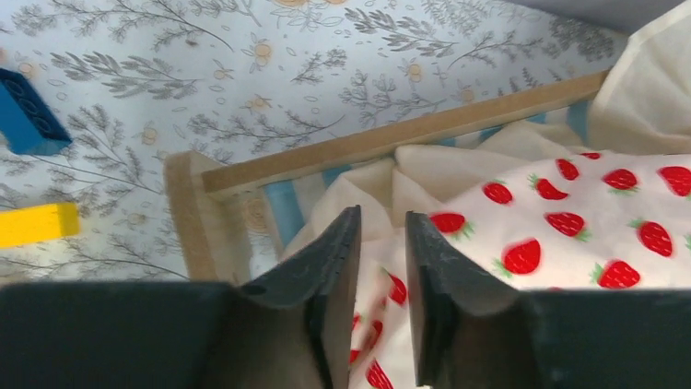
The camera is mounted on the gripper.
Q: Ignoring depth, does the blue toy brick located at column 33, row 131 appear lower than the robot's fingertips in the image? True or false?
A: false
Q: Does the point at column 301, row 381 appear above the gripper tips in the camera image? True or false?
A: false
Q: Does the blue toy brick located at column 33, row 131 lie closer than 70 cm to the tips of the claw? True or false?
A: true
